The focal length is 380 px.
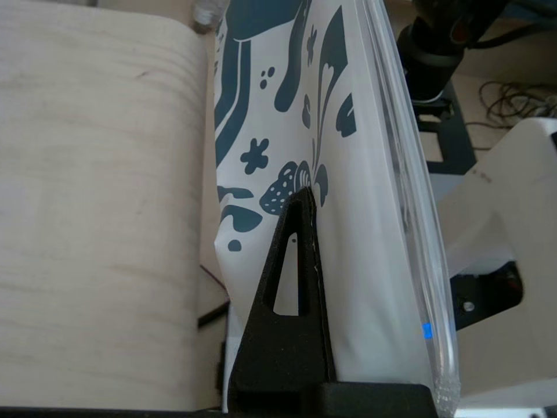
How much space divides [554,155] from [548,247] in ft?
0.162

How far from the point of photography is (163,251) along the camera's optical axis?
0.211 m

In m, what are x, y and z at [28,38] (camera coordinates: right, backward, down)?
(-0.176, -0.268, -0.120)

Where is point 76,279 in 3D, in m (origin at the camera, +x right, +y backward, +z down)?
(-0.103, -0.193, 0.036)

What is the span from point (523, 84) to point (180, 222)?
1919 millimetres

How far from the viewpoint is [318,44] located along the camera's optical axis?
0.117 m

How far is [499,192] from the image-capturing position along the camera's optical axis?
0.241 meters

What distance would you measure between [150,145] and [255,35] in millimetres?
101

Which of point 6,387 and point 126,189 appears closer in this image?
point 6,387

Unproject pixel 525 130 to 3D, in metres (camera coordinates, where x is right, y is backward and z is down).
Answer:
(0.146, -0.221, -0.046)

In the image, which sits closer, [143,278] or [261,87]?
[261,87]

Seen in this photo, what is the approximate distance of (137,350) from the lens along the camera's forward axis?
183 mm

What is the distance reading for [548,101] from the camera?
1632 mm

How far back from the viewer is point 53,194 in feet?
0.702

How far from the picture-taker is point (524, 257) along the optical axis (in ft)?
0.705

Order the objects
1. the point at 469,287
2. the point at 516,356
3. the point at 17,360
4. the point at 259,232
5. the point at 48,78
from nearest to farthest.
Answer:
1. the point at 259,232
2. the point at 17,360
3. the point at 516,356
4. the point at 48,78
5. the point at 469,287

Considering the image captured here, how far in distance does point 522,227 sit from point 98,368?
240mm

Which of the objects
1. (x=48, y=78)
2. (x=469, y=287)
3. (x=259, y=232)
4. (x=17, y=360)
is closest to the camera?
(x=259, y=232)

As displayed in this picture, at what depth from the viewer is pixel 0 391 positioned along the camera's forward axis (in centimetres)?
16.4

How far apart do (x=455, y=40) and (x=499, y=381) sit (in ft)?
1.228

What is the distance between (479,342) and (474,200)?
9.7 centimetres

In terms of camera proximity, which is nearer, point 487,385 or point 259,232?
point 259,232

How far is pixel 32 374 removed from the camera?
16.9 centimetres
